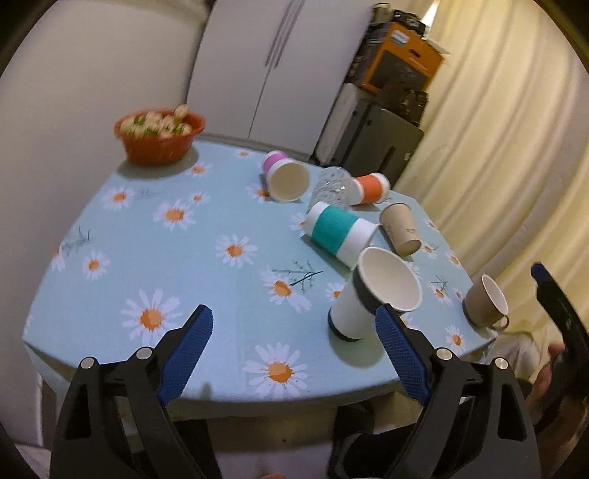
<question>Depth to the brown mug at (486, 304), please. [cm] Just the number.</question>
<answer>29.8</answer>
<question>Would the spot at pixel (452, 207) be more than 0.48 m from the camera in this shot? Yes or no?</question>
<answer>Yes.</answer>
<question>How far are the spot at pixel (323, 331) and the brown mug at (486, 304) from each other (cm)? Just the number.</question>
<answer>32.6</answer>
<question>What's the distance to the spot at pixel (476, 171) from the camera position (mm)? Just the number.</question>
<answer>826</answer>
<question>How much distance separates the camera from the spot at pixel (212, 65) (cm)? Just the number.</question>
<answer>106.4</answer>
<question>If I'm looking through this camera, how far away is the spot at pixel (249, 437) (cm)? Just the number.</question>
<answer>41.0</answer>
